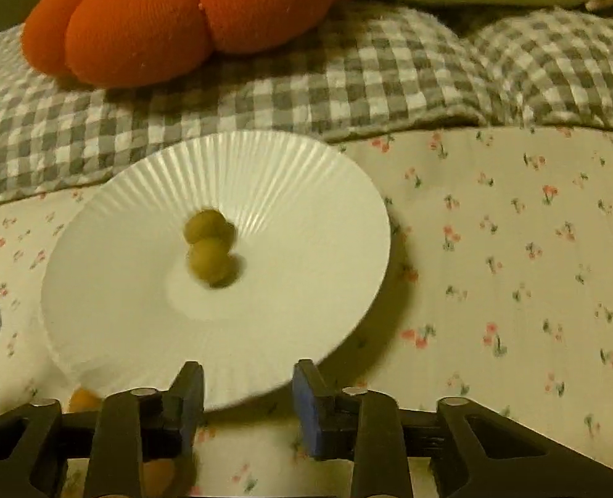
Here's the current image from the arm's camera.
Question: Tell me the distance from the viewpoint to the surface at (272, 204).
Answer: It's roughly 30.7 cm from the lens.

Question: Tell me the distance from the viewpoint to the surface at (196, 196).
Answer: It's roughly 32.1 cm from the lens.

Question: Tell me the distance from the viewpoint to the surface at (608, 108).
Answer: It's roughly 33.4 cm from the lens.

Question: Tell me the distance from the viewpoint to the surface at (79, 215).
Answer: It's roughly 29.5 cm from the lens.

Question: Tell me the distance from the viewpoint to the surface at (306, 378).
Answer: It's roughly 11.5 cm from the lens.

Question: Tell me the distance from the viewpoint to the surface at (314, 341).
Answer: It's roughly 21.6 cm from the lens.

